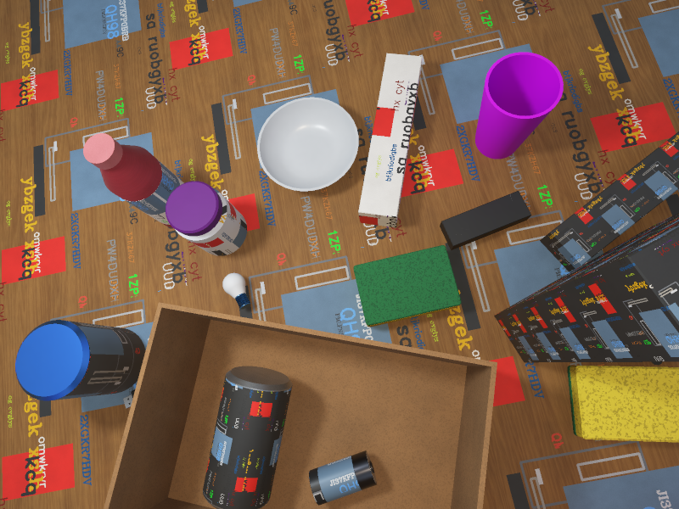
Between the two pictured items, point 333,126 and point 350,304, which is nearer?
point 350,304

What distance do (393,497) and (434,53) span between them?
1.717ft

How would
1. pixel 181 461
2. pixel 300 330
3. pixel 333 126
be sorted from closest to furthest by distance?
pixel 300 330
pixel 181 461
pixel 333 126

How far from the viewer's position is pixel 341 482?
0.436 metres

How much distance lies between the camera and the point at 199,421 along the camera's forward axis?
1.627 feet

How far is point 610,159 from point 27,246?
2.355 feet

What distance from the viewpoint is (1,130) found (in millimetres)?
617

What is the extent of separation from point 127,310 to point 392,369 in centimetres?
32.0

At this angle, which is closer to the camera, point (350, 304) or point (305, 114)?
point (350, 304)

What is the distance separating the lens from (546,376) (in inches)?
18.63

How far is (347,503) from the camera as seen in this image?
461 mm

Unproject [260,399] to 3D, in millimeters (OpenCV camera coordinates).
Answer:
(-73, 134, 414)

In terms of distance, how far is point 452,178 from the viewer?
0.535 metres

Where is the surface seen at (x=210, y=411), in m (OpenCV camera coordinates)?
(-0.142, 0.174, 0.497)

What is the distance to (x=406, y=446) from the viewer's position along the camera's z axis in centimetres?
46.8

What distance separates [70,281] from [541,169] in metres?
0.583

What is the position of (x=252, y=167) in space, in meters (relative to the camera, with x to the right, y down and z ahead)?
(-0.109, -0.109, 0.565)

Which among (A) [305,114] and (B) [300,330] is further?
(A) [305,114]

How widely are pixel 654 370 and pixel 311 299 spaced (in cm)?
35.6

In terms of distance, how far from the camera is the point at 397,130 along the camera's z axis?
51.3 centimetres

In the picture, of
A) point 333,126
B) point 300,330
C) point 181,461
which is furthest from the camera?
point 333,126

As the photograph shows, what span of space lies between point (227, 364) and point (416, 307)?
22.1cm

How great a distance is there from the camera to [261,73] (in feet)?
1.954
